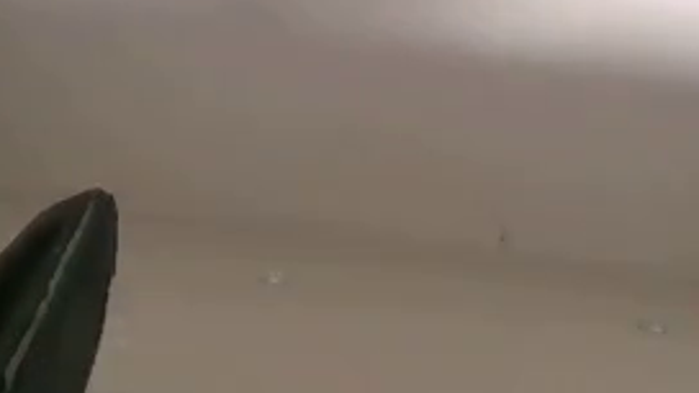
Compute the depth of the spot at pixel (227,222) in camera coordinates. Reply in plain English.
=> It's about 0.282 metres away.
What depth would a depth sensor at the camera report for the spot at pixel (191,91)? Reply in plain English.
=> Around 0.275 metres.
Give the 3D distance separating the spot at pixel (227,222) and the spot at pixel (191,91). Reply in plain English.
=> The distance is about 0.044 metres.
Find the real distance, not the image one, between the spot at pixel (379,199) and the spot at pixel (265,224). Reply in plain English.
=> 0.039 metres or so.
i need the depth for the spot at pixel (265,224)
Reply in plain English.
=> It's 0.281 metres away.
